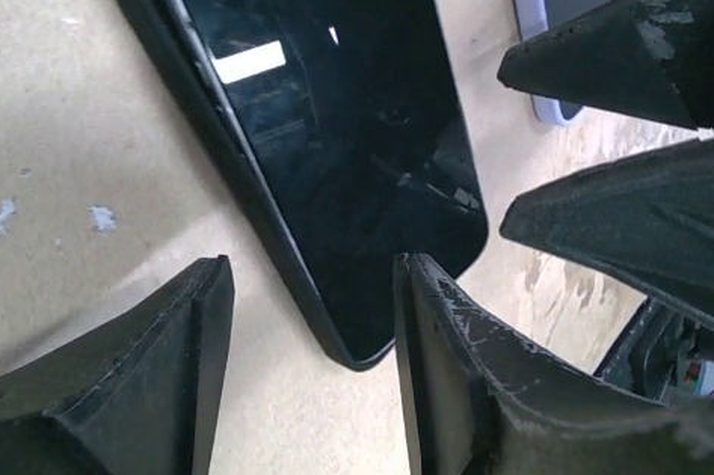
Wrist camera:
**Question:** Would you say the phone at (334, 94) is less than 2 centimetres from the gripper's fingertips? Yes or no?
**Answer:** no

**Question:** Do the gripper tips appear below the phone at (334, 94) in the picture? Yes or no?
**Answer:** yes

